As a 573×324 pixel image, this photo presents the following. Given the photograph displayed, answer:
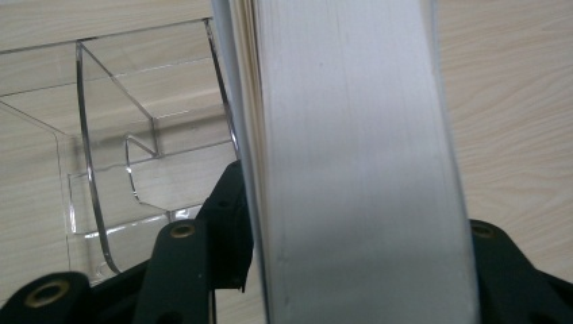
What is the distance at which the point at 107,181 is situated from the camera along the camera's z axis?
0.18 metres

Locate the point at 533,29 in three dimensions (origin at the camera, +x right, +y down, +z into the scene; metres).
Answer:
(0.309, -0.167, 0.365)

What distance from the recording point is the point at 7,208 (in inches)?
10.32

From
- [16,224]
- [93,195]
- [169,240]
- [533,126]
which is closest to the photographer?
[169,240]

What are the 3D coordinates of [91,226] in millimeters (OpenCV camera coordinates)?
(-179, 58, 266)

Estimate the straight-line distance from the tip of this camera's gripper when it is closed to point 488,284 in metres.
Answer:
0.07

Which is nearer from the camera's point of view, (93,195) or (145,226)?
(93,195)

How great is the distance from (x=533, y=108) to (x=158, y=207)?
1.401 ft

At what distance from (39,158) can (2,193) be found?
0.137ft

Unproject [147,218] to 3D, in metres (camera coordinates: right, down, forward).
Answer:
(-0.130, 0.052, 0.273)

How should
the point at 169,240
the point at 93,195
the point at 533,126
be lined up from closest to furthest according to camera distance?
the point at 169,240 → the point at 93,195 → the point at 533,126

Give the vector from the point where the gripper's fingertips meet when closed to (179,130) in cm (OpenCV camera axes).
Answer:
(-11.9, -4.0, 18.4)

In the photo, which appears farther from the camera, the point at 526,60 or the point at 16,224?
the point at 526,60

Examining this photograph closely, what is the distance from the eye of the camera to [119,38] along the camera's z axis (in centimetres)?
17.9

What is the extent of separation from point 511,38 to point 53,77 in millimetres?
473

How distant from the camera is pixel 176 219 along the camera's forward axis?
27.6cm

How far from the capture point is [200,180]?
0.942ft

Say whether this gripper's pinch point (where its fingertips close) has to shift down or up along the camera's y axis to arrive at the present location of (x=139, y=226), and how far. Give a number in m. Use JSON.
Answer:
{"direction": "down", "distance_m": 0.052}

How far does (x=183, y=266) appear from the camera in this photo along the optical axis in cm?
6.5

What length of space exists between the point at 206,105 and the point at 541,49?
1.344 ft

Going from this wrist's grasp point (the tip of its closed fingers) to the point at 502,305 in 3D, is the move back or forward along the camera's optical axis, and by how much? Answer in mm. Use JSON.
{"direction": "back", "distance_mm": 58}

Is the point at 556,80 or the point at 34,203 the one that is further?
the point at 556,80

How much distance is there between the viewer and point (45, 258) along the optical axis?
0.842ft

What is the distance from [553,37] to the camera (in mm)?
365

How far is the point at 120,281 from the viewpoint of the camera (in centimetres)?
6.8

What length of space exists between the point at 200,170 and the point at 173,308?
0.24 meters
